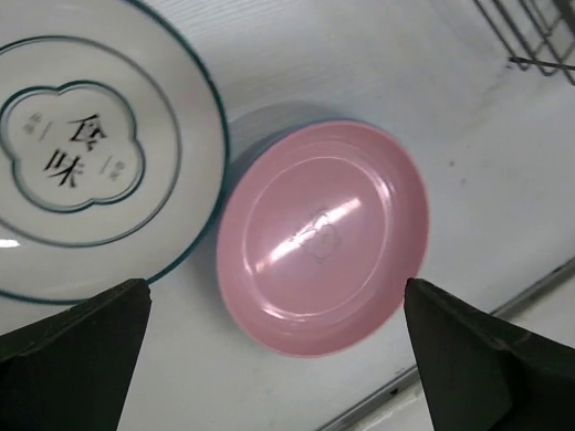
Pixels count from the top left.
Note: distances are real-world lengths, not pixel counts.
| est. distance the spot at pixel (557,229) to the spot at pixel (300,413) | 0.379 m |
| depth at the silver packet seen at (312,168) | No silver packet visible |
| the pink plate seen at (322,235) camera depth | 0.371 m |
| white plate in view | YES |
